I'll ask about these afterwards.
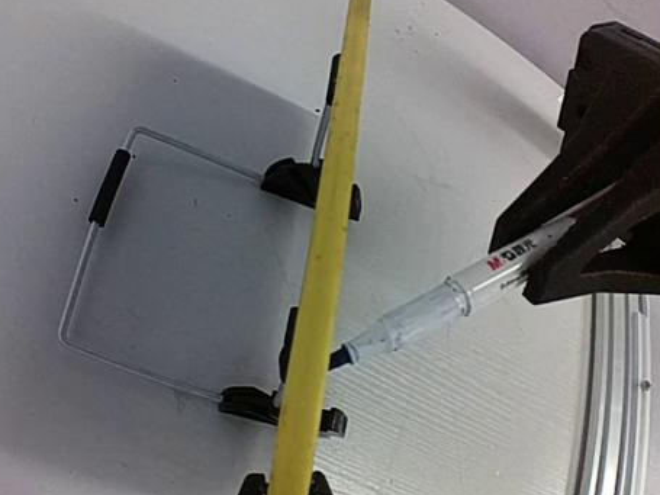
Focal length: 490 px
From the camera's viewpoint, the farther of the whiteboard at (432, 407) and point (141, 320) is the whiteboard at (432, 407).
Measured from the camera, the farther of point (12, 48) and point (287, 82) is point (287, 82).
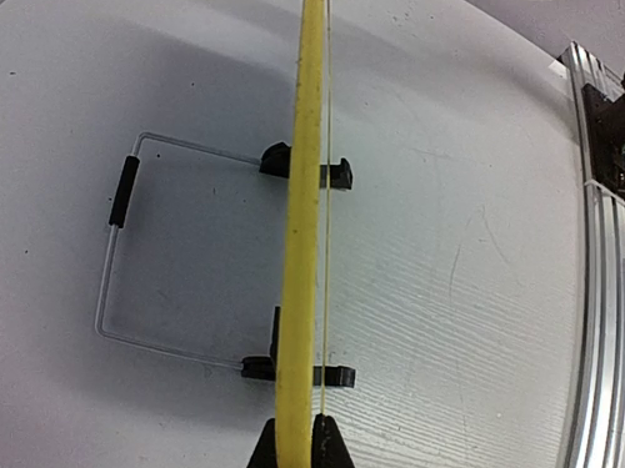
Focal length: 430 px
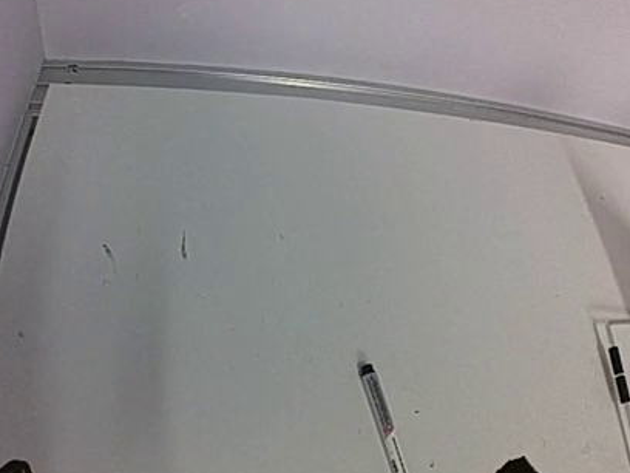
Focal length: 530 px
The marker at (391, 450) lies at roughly 14.4 in from the camera.
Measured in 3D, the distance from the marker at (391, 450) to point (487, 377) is 4.3 in.
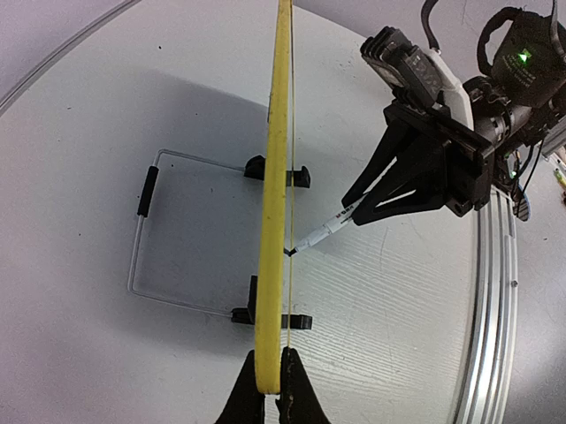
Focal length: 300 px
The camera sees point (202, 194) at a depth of 12.2 in.
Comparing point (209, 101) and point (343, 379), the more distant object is point (209, 101).
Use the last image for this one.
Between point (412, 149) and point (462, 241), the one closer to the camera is point (412, 149).
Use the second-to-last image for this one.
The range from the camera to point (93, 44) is 20.2 in.
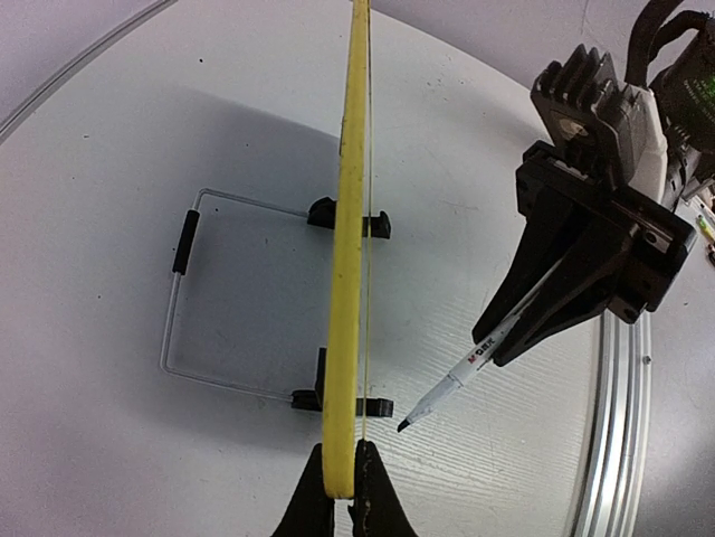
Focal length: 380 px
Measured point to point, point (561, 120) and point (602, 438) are 13.9 in apart.
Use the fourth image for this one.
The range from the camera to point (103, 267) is 9.9 in.
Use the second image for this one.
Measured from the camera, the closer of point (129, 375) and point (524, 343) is point (129, 375).
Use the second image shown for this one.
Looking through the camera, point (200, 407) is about 9.9 in away.
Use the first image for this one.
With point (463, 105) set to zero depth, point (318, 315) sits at -16.9 in.
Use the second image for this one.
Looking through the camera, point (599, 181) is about 17.5 in away.
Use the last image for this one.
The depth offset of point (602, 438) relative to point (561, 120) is 7.5 in.
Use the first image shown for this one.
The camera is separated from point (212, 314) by 11.4 in.
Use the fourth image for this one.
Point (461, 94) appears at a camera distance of 6.4 in.
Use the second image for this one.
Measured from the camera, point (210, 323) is 10.8 in away.
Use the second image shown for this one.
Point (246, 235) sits 12.1 in from the camera.
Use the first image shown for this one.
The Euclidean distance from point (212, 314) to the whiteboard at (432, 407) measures 6.4 in.
